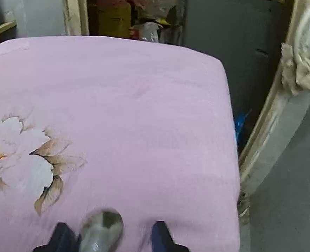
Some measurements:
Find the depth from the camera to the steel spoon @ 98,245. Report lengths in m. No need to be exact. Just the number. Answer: 0.10
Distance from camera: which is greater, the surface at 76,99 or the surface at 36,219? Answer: surface at 76,99
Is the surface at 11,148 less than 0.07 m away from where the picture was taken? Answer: no
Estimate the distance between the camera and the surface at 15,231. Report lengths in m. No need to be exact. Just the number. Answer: 0.10
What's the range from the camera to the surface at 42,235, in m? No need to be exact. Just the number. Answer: 0.10
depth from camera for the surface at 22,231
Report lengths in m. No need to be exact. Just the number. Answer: 0.10
